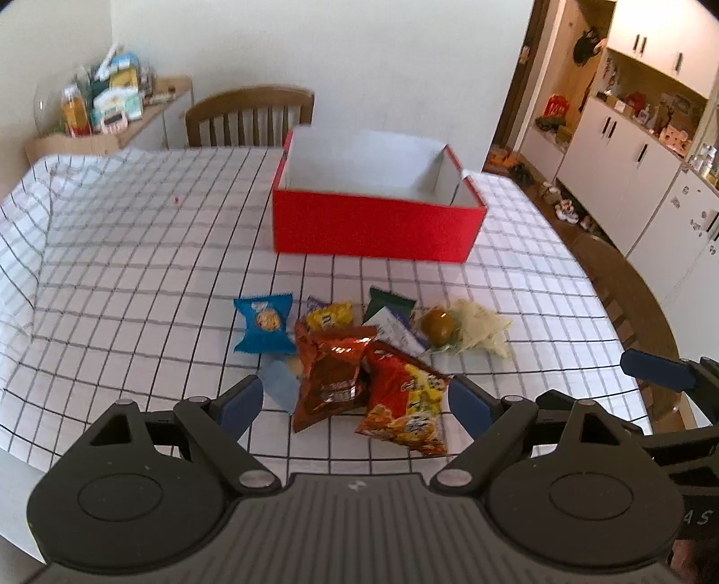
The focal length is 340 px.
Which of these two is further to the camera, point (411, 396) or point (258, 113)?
point (258, 113)

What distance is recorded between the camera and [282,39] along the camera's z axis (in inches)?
36.55

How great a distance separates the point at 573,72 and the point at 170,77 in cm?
314.9

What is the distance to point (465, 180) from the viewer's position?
0.47 meters

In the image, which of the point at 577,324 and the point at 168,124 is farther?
the point at 168,124

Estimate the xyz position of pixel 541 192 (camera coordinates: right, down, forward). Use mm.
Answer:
(1511, -871, 2343)

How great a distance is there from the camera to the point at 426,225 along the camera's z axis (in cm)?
42.4

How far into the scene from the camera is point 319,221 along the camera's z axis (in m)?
0.41

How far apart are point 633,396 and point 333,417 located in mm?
449

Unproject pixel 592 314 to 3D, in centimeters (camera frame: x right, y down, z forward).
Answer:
(40.2, 2.5, 46.6)

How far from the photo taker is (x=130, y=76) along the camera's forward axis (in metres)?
0.75

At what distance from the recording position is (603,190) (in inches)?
71.25

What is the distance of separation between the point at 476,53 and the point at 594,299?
1.09 metres

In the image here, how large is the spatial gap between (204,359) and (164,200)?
350 millimetres

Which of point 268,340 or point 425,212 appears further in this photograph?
point 425,212

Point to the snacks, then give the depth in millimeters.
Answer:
[333, 378], 286 millimeters

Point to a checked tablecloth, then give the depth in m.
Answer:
(135, 252), 0.426 m

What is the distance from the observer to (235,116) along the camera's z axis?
3.157 ft

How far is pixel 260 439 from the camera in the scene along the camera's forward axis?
0.957ft

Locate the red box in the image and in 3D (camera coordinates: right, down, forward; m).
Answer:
[378, 225], at (0.028, -0.095, 0.423)
